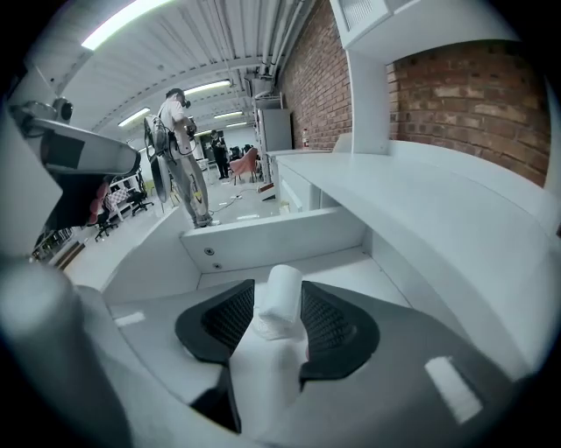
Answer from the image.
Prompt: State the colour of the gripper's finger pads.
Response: The gripper's finger pads are black.

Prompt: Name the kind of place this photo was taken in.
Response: An indoor workshop or office space

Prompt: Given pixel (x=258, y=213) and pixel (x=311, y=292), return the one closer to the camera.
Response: Pixel (x=311, y=292).

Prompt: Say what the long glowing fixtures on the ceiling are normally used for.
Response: They are normally used to light the room.

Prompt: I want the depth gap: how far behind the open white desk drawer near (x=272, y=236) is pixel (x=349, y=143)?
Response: 0.67 metres.

